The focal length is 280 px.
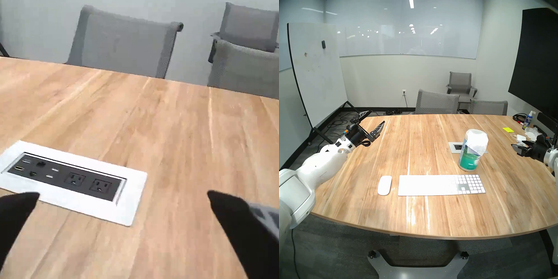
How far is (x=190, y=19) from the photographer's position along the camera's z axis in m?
2.37

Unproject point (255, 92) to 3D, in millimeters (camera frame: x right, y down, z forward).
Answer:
(389, -155, 912)

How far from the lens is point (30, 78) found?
77.3cm

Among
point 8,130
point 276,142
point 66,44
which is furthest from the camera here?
point 66,44

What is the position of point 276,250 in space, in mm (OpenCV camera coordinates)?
(38, 30, 74)

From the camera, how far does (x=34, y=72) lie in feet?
2.72

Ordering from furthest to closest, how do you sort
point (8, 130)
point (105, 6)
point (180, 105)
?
point (105, 6)
point (180, 105)
point (8, 130)

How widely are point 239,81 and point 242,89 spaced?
30mm

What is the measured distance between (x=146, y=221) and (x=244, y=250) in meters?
0.30

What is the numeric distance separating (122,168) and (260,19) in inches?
86.92

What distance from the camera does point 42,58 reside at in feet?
9.40

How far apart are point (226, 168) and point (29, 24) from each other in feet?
9.36

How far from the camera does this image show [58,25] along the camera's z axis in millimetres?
2654

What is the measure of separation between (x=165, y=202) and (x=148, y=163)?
0.318 feet

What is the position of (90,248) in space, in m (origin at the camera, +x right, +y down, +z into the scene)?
(-0.058, 0.132, 0.328)

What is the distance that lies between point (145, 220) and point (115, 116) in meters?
0.31

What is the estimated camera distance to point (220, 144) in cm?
58.2

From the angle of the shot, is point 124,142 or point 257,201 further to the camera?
point 124,142

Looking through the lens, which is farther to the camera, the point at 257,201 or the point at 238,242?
the point at 257,201

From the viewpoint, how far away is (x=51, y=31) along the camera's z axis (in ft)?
8.87

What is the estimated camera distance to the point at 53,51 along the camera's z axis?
2807mm

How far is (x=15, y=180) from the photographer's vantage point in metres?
0.41

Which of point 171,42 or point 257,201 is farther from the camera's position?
point 171,42
